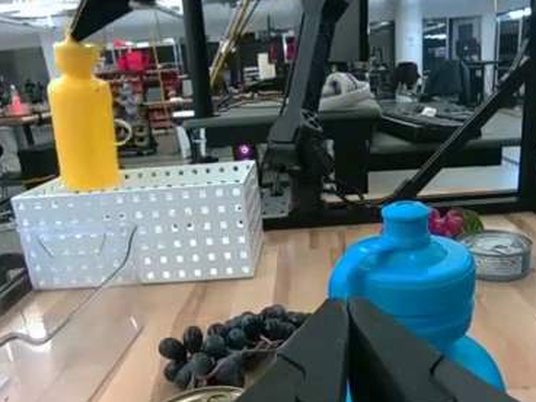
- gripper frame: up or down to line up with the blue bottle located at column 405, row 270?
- down
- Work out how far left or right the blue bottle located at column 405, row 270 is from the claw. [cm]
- right 3.2 cm
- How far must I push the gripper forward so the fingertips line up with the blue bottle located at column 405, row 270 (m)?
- about 0.086 m
